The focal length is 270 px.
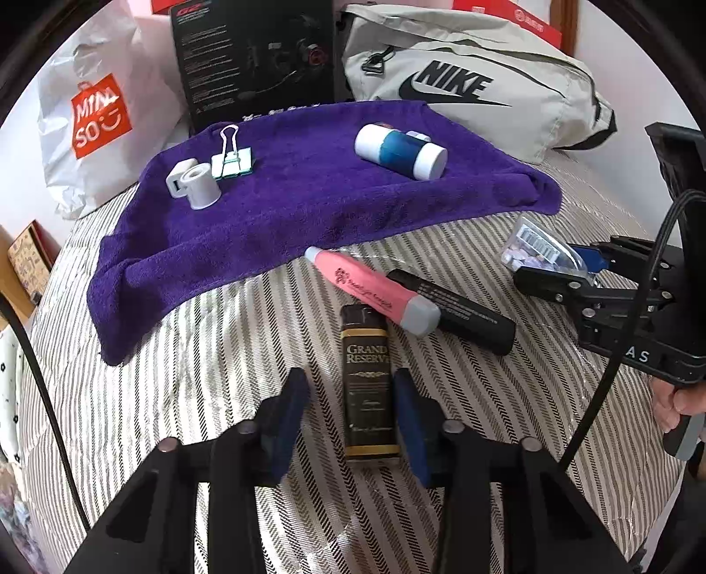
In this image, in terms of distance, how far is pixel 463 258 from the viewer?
169mm

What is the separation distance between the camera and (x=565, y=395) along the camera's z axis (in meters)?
0.112

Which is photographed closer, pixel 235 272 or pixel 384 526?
pixel 384 526

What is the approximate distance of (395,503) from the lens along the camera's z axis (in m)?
0.092

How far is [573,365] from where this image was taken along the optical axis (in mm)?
121

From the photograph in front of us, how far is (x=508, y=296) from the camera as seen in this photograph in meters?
0.152

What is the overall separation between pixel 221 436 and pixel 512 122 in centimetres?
39.6

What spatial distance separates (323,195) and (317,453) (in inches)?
6.92

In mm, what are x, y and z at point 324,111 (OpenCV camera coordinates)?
(-29, -227, 257)

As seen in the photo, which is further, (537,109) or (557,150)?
(557,150)

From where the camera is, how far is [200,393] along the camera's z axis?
4.75 inches

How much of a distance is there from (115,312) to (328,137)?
266 mm

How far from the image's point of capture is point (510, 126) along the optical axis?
24.0cm

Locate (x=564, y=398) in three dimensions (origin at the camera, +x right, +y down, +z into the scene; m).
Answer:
(0.122, 0.052, 0.112)

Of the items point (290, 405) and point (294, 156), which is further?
point (294, 156)

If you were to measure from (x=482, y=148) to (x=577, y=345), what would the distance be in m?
0.197

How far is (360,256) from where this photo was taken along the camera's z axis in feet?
0.556
